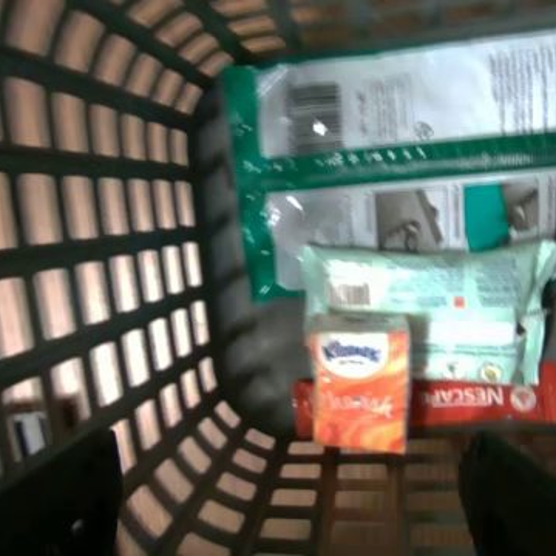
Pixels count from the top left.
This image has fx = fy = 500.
Tell me how long the small orange tissue pack is, end to end.
A: 0.04 m
B: 0.07 m
C: 0.05 m
D: 0.03 m
Answer: B
